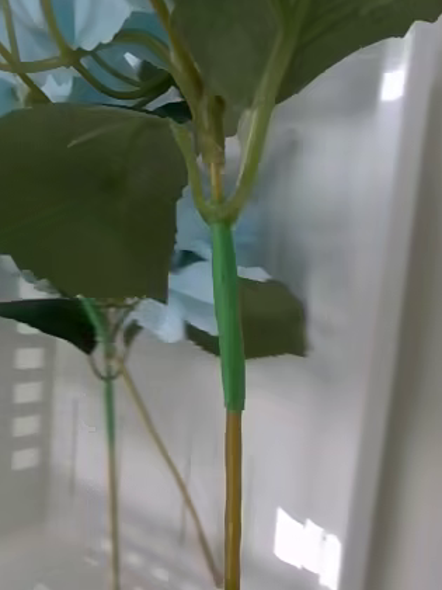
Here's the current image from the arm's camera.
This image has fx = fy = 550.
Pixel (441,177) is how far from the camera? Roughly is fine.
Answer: 26 cm
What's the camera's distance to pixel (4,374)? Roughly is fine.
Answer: 39 cm
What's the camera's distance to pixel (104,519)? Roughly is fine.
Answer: 39 cm
